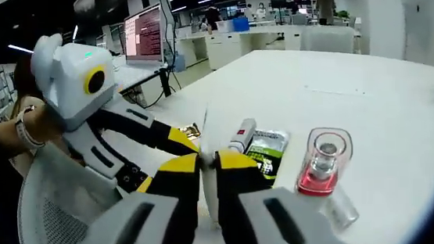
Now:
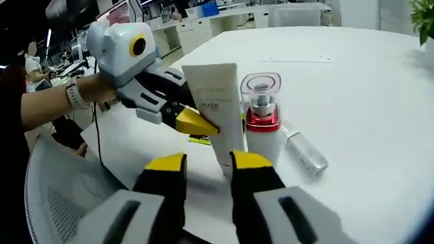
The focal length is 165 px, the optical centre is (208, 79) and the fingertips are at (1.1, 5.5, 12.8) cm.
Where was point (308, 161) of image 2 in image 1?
[340, 213]
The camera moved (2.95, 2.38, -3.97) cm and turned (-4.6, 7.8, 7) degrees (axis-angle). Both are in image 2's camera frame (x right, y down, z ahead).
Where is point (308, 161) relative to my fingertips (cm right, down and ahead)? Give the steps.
In image 1: (340, 213)
Lens distortion: too large to triangulate
Estimated depth ~ 18.2 cm
Right of the camera ~ 14.2 cm
Down from the camera ~ 11.8 cm
Offset = (right, down, depth) - fingertips = (14.2, 11.8, 18.2) - (1.1, 5.5, 12.8) = (13.1, 6.3, 5.4) cm
Between the fingers? no
